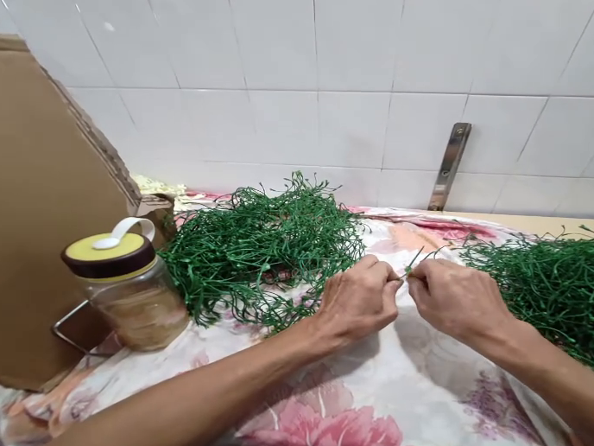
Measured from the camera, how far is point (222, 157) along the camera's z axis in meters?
0.755

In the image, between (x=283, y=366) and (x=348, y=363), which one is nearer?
(x=283, y=366)

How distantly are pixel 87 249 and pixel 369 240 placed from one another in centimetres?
41.9

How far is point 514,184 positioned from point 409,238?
33.7 centimetres

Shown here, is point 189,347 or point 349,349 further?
point 189,347

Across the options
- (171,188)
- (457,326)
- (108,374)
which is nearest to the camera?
(457,326)

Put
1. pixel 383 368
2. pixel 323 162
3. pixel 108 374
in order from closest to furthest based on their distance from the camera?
1. pixel 383 368
2. pixel 108 374
3. pixel 323 162

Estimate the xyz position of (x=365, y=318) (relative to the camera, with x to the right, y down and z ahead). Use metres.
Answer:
(0.069, 0.124, 0.257)

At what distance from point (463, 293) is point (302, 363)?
0.177 m

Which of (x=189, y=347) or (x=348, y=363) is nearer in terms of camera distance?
(x=348, y=363)

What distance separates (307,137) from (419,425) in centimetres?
66.3

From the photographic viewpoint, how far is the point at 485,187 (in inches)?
24.44

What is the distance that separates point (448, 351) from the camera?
293mm

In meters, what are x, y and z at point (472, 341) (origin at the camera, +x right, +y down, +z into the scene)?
(0.160, 0.143, 0.221)

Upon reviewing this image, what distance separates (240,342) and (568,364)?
1.124ft

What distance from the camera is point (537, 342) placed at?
207 mm

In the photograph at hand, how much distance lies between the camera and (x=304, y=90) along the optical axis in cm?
59.1

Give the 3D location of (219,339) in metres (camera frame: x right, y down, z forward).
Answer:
(-0.094, 0.195, 0.359)

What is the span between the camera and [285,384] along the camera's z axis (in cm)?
29.0

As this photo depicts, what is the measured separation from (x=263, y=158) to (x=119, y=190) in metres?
0.373

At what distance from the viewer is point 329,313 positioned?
0.905ft

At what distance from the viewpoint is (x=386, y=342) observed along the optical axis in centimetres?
31.9

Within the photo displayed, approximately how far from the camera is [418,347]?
30.4cm
